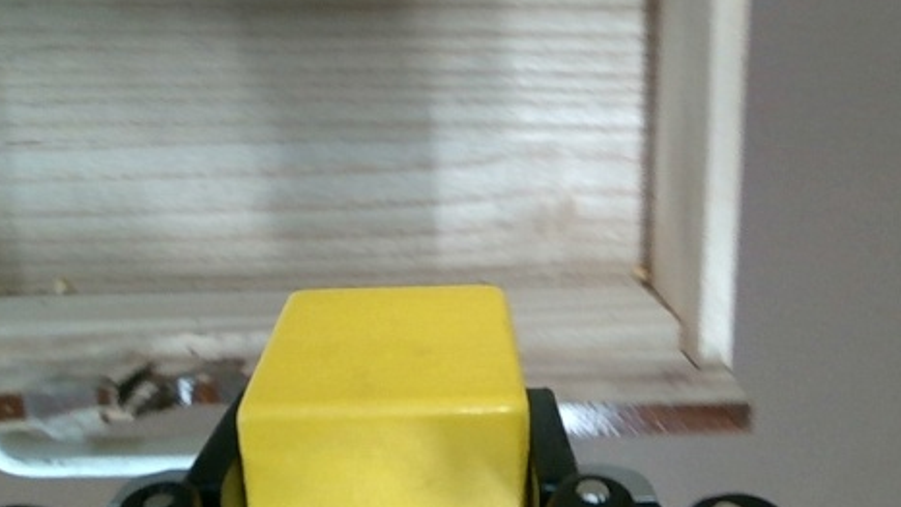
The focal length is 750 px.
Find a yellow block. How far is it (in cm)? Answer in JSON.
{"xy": [385, 415], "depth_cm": 12.7}
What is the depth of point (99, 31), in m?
0.256
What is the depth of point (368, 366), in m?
0.140
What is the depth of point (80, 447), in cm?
24.4
